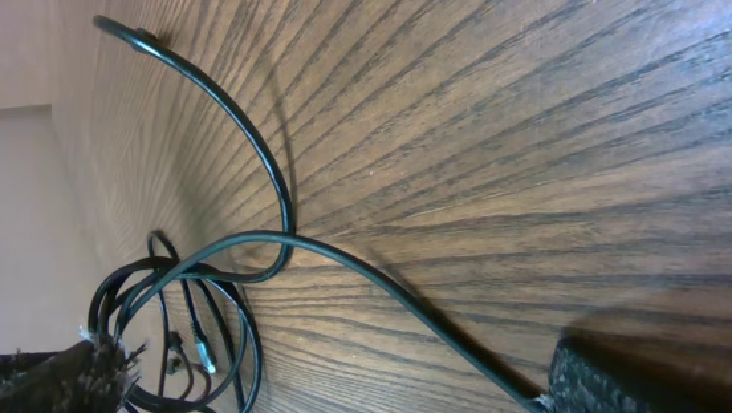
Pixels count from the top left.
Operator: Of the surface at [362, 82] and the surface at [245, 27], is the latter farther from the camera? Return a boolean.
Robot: True
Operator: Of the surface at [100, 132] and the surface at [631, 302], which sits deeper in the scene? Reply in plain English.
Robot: The surface at [100, 132].
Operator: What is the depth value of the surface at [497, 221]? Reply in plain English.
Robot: That's 0.102 m.
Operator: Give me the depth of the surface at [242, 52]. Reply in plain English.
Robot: I'd estimate 0.171 m.
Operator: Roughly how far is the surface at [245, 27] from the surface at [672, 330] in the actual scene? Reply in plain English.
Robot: It comes to 0.160 m.
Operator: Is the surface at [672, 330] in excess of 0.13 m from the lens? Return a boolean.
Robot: False
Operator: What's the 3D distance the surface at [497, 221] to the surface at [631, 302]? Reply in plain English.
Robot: approx 0.030 m
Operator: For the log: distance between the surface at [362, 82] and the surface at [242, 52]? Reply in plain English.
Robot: roughly 0.074 m
